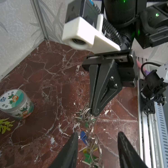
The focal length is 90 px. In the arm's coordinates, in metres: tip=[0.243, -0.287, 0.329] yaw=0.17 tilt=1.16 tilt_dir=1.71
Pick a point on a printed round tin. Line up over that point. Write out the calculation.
Printed round tin: pixel (15, 104)
Where the gripper would land: (89, 159)
Error right in the image ≈ -0.270 m
Error up in the image ≈ 0.141 m
Image right, in the arm's axes = (cos(yaw), sin(yaw)) = (cos(0.17), sin(0.17)) = (0.986, 0.169)
Image up, in the arm's axes = (-sin(yaw), cos(yaw)) = (-0.169, 0.986)
Move = error right * image right + error up * image up = -0.270 * (0.986, 0.169) + 0.141 * (-0.169, 0.986) = (-0.290, 0.093) m
Goal = tip + move = (0.243, -0.287) + (-0.290, 0.093) = (-0.047, -0.194) m
Distance to move = sqrt((-0.290)^2 + 0.093^2) = 0.305 m
Lined up before the move (within 0.02 m)? 0.305 >= 0.02, so no
